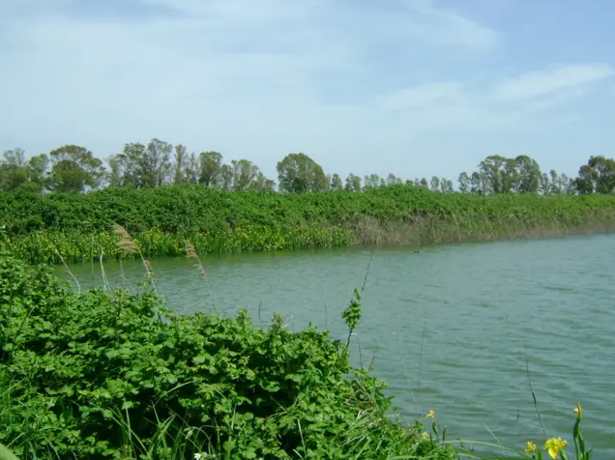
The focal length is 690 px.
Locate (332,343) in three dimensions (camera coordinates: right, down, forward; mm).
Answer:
(166, 765, 4651)

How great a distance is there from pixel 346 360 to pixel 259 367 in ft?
3.43

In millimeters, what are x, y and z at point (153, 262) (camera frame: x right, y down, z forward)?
(-4155, 873, 18704)

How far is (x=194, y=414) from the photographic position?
3585mm

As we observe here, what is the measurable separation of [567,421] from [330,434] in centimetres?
301

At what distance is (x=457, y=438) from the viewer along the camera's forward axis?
18.0 feet

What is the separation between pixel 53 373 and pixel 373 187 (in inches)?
1050

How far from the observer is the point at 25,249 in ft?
55.6

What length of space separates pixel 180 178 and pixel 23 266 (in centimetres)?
3382

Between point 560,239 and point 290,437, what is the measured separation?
82.5 feet

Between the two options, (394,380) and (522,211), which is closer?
(394,380)

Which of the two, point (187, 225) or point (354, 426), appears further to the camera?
point (187, 225)

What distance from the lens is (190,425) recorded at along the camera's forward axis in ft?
11.9

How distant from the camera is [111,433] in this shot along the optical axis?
141 inches

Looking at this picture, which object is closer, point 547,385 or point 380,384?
point 380,384

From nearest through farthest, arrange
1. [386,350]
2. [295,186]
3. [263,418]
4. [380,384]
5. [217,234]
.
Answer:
[263,418] → [380,384] → [386,350] → [217,234] → [295,186]

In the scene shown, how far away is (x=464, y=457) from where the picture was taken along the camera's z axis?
193 inches

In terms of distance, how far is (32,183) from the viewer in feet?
117

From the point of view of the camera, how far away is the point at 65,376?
3852mm

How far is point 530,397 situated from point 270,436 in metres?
3.85

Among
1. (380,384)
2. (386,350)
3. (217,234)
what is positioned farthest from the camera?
(217,234)

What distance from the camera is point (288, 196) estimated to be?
88.1ft

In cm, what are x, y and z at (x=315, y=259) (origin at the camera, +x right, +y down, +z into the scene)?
(23, 83, 1952)
